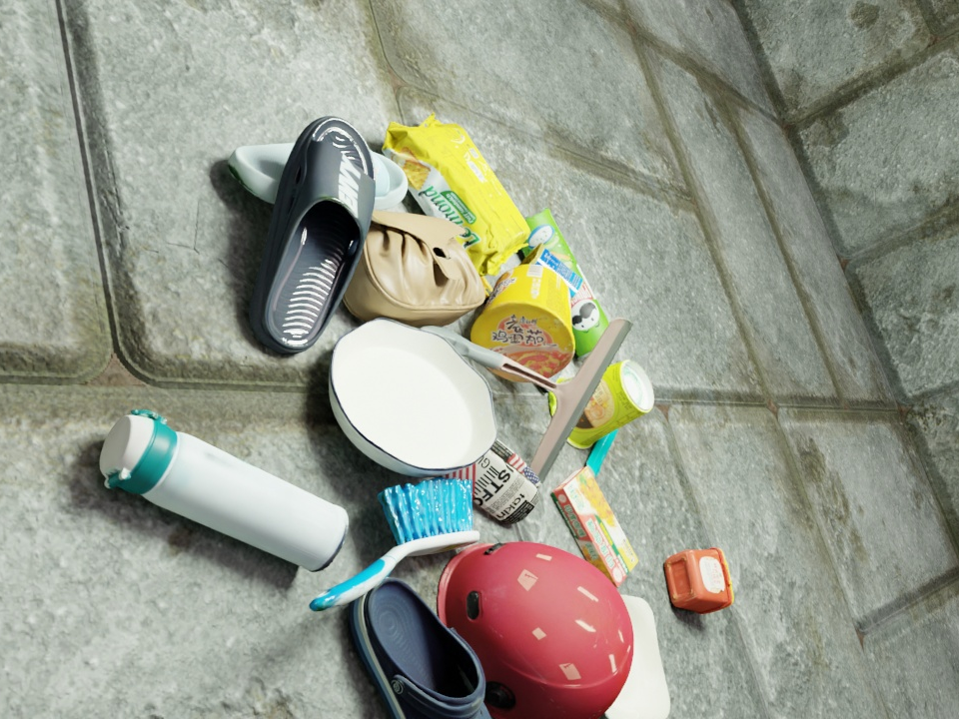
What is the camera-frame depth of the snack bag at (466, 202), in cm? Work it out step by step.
Opposite edges: (390, 123), (496, 276)
Physical size parallel to the image plane ≈ 26.1 cm
Apparent size = sqrt((496 - 390)^2 + (276 - 123)^2) = 186 px
Focal length ≈ 920 px
Distance = focal length * physical size / apparent size = 920 * 26.1 / 186 = 129.1 cm
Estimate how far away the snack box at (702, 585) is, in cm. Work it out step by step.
Opposite edges: (665, 580), (731, 580)
Physical size parallel to the image plane ≈ 9.9 cm
Apparent size = 731 - 665 = 66 px
Distance = focal length * physical size / apparent size = 920 * 9.9 / 66 = 138.0 cm
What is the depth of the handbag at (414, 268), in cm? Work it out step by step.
Opposite edges: (343, 298), (486, 298)
Physical size parallel to the image plane ≈ 17.5 cm
Apparent size = 486 - 343 = 143 px
Distance = focal length * physical size / apparent size = 920 * 17.5 / 143 = 112.6 cm
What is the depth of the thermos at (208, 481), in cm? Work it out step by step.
Opposite edges: (104, 439), (344, 539)
Physical size parallel to the image plane ≈ 23.1 cm
Apparent size = sqrt((344 - 104)^2 + (539 - 439)^2) = 260 px
Distance = focal length * physical size / apparent size = 920 * 23.1 / 260 = 81.7 cm
